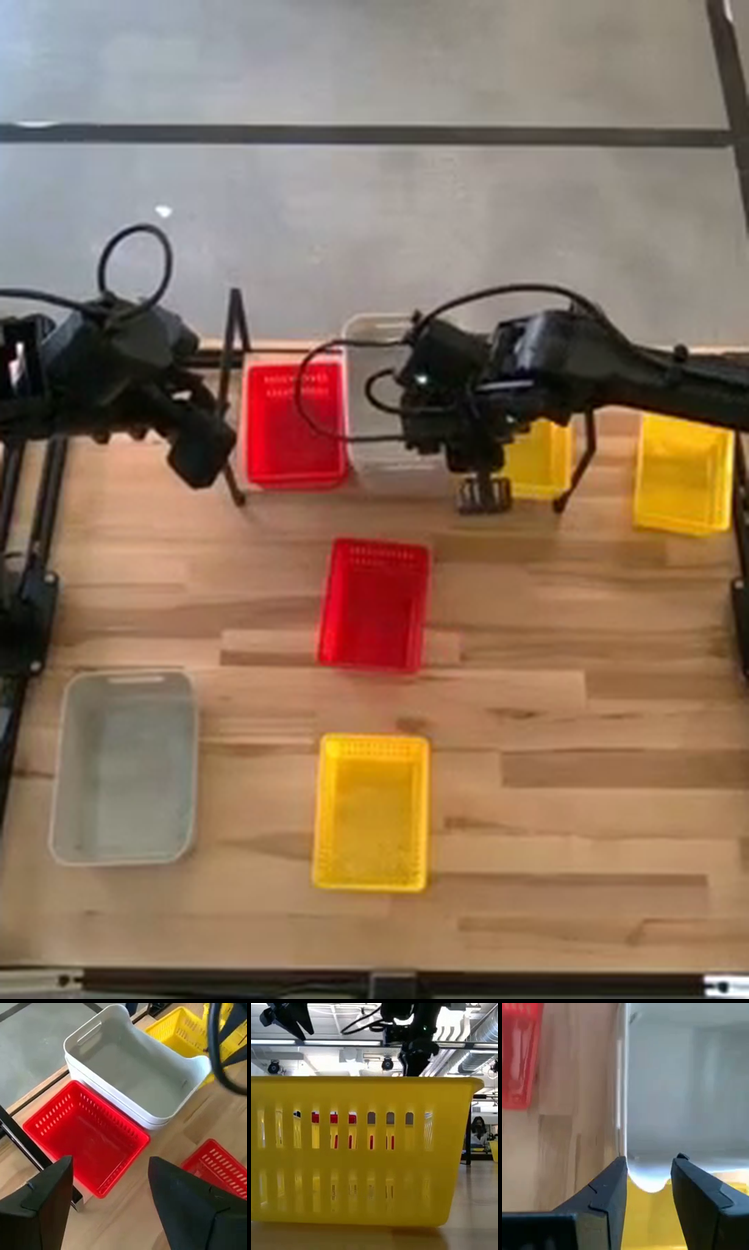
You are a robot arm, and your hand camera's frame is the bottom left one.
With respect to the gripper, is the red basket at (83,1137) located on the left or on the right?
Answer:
It's left for the red basket at (83,1137).
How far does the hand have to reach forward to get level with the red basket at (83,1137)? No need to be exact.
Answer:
12 in more.
